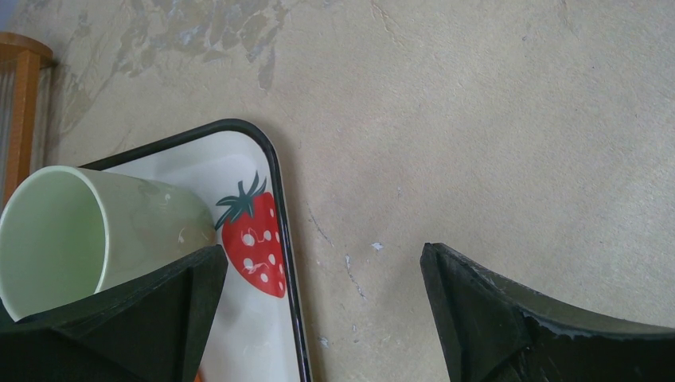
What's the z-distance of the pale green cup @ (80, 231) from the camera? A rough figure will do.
0.22 m.
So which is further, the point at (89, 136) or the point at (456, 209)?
The point at (89, 136).
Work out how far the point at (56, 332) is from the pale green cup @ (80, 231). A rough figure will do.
0.20 m.
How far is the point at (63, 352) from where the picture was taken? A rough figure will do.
0.06 m.
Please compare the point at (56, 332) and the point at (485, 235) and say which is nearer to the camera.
The point at (56, 332).
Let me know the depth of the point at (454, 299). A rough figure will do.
0.11 m.
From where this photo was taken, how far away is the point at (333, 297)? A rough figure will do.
0.22 m.
